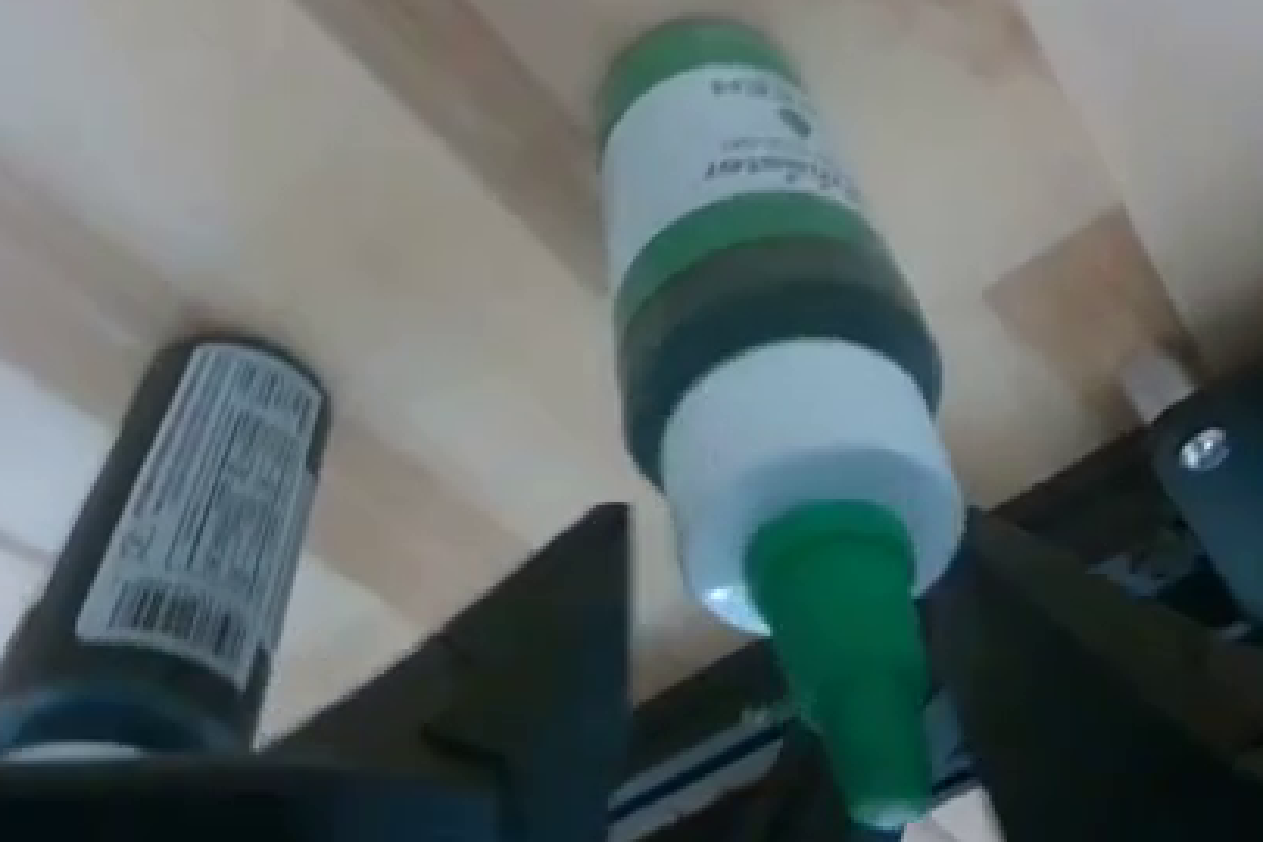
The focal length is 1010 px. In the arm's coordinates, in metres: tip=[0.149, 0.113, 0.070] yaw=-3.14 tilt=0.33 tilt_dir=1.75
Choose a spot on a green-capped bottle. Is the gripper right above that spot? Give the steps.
Green-capped bottle: pixel (762, 363)
Spot straight below the gripper: (722, 168)
Error right in the picture ≈ -0.004 m
Error up in the picture ≈ 0.024 m, after correcting for the viewing angle (in raw pixels, the point is below the landing spot)
Picture right, in the arm's axes = (cos(yaw), sin(yaw)) = (cos(-3.14), sin(-3.14)) = (-1.000, -0.002)
Picture up, in the arm's axes = (-sin(yaw), cos(yaw)) = (0.002, -1.000)
Move = error right × picture right + error up × picture up = -0.004 × (-1.000, -0.002) + 0.024 × (0.002, -1.000) = (0.004, -0.024) m
New position = tip + move = (0.149, 0.113) + (0.004, -0.024) = (0.153, 0.089) m
Length of the move = √(0.004² + (-0.024)²) = 0.024 m
Lined up (within 0.02 m)? 0.024 ≥ 0.02, so no
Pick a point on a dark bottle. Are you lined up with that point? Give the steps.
Dark bottle: pixel (157, 550)
Spot straight below the gripper: (722, 168)
Error right in the picture ≈ -0.084 m
Error up in the picture ≈ -0.026 m
Picture right, in the arm's axes = (cos(yaw), sin(yaw)) = (cos(-3.14), sin(-3.14)) = (-1.000, -0.002)
Picture up, in the arm's axes = (-sin(yaw), cos(yaw)) = (0.002, -1.000)
Move = error right × picture right + error up × picture up = -0.084 × (-1.000, -0.002) + (-0.026) × (0.002, -1.000) = (0.084, 0.026) m
New position = tip + move = (0.149, 0.113) + (0.084, 0.026) = (0.233, 0.139) m
Length of the move = √(0.084² + 0.026²) = 0.088 m
Lined up (within 0.02 m)? 0.088 ≥ 0.02, so no
